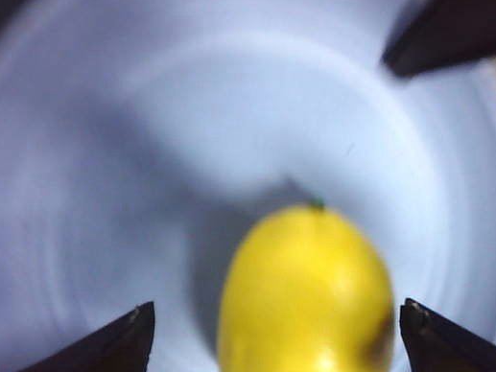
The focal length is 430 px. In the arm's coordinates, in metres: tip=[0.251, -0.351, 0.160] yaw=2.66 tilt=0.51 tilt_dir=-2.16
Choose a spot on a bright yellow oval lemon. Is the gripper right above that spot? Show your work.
Bright yellow oval lemon: at (305, 326)
Where the gripper would land: (277, 312)
Gap right in the picture: about 0.009 m
Gap up in the picture: about -0.004 m
Picture right, in the arm's axes = (cos(yaw), sin(yaw)) = (cos(2.66), sin(2.66)) = (-0.886, 0.463)
Picture up, in the arm's axes = (-sin(yaw), cos(yaw)) = (-0.463, -0.886)
Move = gap right * picture right + gap up * picture up = 0.009 * (-0.886, 0.463) + (-0.004) * (-0.463, -0.886) = (-0.006, 0.008) m
New position = tip + move = (0.251, -0.351) + (-0.006, 0.008) = (0.245, -0.343) m
Distance to move = sqrt((-0.006)^2 + 0.008^2) = 0.010 m
Lined up (within 0.02 m)? 0.010 < 0.02, so yes
